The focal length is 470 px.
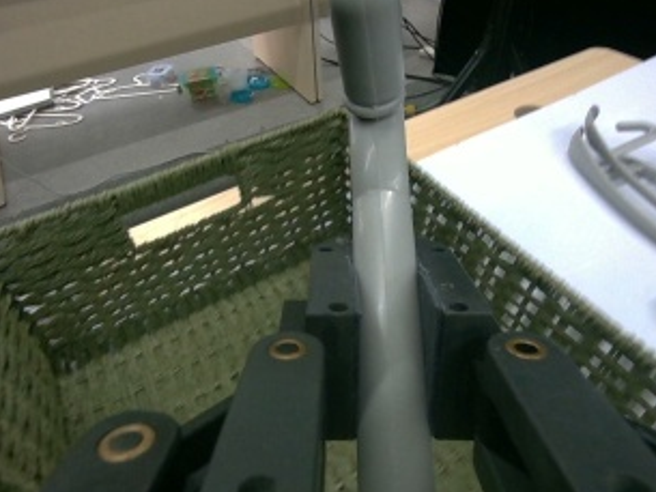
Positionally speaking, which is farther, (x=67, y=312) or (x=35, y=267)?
(x=67, y=312)

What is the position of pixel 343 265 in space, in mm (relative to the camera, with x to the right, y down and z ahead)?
(3, 4, 99)

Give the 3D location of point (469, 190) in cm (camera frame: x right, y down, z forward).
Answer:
(14.0, -5.5, 45.5)

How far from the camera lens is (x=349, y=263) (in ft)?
0.331

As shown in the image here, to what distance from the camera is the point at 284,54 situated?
188.1 cm

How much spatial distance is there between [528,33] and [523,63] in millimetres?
96

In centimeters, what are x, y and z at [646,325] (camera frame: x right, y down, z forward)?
(23.8, 6.0, 34.0)

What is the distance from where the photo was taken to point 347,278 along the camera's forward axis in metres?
0.092

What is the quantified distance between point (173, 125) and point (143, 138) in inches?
4.88

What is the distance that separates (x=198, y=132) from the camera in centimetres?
177.6

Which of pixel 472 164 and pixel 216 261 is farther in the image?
pixel 472 164

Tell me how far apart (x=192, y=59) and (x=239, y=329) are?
2116mm

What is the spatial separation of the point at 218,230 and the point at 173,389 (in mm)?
114

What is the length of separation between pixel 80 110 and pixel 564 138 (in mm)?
1957

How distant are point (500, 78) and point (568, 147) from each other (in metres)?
1.192

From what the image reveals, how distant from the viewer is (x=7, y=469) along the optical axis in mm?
198

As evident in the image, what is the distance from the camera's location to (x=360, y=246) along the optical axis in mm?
105

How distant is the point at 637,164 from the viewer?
460 mm

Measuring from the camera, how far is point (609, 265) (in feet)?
1.251

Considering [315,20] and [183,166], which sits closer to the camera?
[183,166]

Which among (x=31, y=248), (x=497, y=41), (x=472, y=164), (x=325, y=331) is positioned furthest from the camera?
(x=497, y=41)

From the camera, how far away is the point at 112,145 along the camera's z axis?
174.7 cm

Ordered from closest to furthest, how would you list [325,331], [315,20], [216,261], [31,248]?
[325,331], [31,248], [216,261], [315,20]
